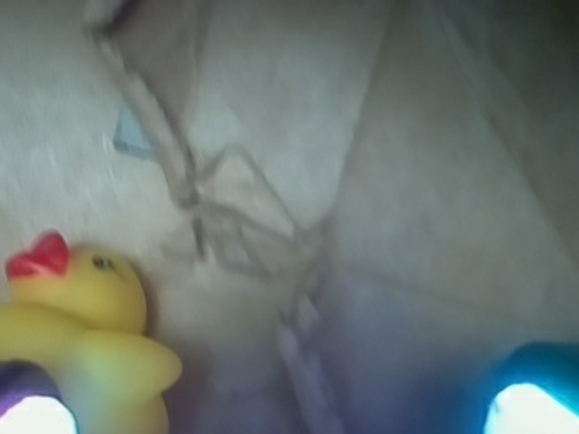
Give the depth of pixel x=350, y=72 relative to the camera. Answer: 91 millimeters.
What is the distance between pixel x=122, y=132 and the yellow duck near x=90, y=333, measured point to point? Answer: 32 millimeters.
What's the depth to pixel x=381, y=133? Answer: 92 millimeters.
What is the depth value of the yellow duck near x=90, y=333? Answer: 77 millimeters.
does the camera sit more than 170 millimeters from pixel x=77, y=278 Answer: No.
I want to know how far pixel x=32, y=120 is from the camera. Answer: 85 millimeters.
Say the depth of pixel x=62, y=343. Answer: 76 millimeters.
